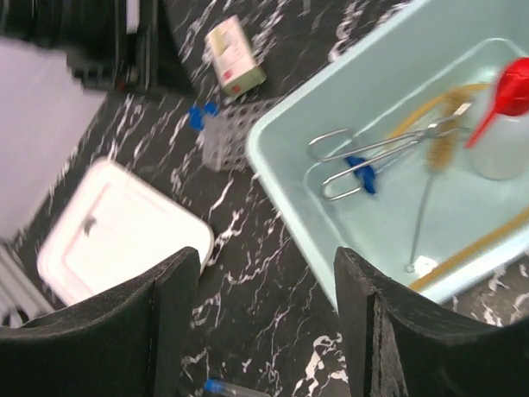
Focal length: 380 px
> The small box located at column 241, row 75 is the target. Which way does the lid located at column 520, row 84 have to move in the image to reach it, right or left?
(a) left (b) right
a
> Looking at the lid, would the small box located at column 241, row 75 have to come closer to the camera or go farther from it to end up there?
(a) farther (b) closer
b
